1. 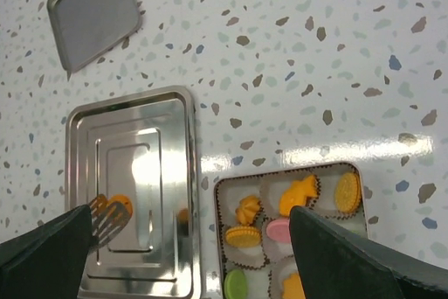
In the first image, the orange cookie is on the right.
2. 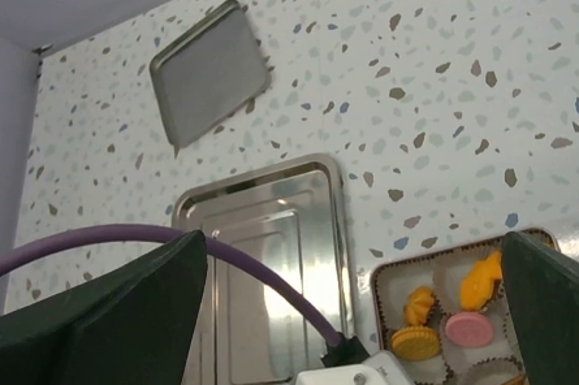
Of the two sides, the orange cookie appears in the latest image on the right.
